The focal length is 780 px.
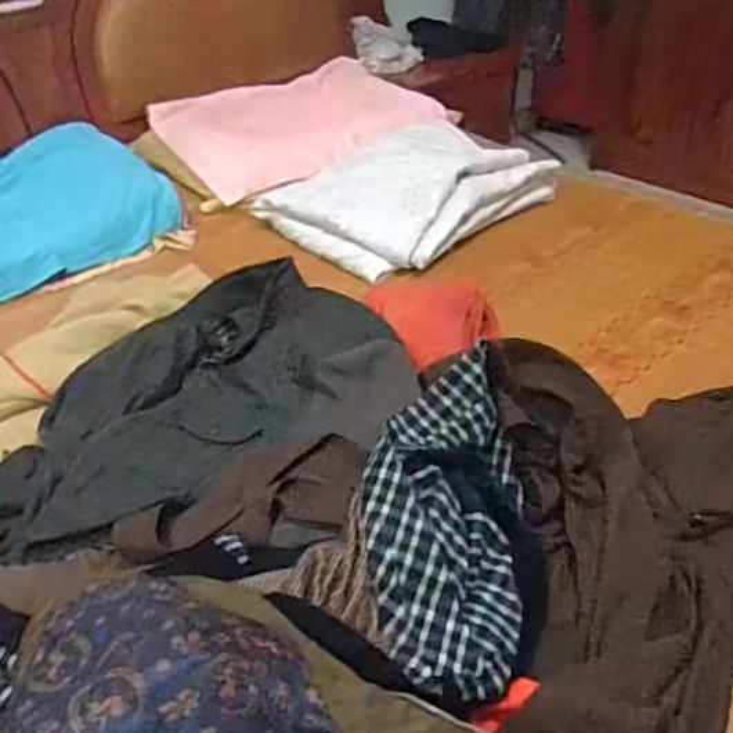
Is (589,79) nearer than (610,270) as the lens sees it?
No

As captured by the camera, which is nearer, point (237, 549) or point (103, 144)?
point (237, 549)

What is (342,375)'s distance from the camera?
36.27 inches

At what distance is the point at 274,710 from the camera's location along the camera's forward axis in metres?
0.442

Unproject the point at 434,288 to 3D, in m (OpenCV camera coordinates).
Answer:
(0.090, -0.102, 1.023)

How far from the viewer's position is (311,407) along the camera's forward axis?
90.0 centimetres

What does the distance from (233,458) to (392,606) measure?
0.876 ft

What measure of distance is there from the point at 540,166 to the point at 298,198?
50.4 cm

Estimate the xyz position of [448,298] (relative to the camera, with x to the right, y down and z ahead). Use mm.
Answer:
(106, -88, 1004)

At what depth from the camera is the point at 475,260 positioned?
144.8cm

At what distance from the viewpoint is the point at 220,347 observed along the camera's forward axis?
1.008 metres

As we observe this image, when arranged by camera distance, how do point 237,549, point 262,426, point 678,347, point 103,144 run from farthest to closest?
1. point 103,144
2. point 678,347
3. point 262,426
4. point 237,549

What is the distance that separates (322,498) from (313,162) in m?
1.090

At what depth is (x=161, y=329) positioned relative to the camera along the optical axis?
1049mm

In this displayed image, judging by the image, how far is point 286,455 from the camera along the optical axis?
828 mm

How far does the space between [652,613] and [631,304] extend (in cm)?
68.0

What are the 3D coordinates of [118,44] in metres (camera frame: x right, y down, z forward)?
(-0.558, -0.722, 1.756)

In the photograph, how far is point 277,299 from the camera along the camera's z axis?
1.016 m

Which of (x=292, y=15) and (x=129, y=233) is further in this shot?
(x=292, y=15)

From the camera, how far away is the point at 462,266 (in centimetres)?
143.2

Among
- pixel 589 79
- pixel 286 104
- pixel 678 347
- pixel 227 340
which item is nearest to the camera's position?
pixel 227 340

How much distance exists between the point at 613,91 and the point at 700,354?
1.629 m

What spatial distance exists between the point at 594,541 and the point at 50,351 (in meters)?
0.748
